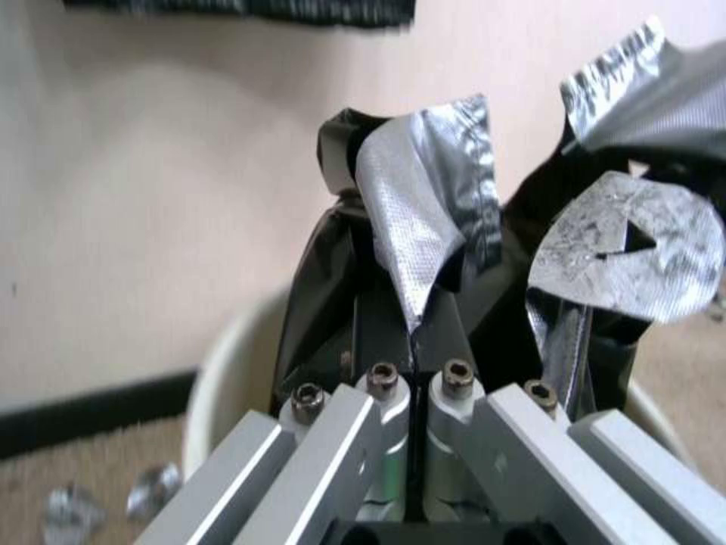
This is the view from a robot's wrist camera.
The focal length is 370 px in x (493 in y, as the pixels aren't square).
I want the one farther from the camera, point <135, 54> or point <264, 60>. Return JSON.
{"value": "point <264, 60>"}
Work out how far point <150, 434> is from the camera's viewpoint. Report lengths in centimeters. Return JSON.
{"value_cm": 46.9}
What's farther from the viewpoint: point <197, 210> or point <193, 29>? Return JSON.
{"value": "point <197, 210>"}
I want to know how far point <4, 350> is from the camera. Report lengths in centimeters. Return JSON.
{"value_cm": 38.4}
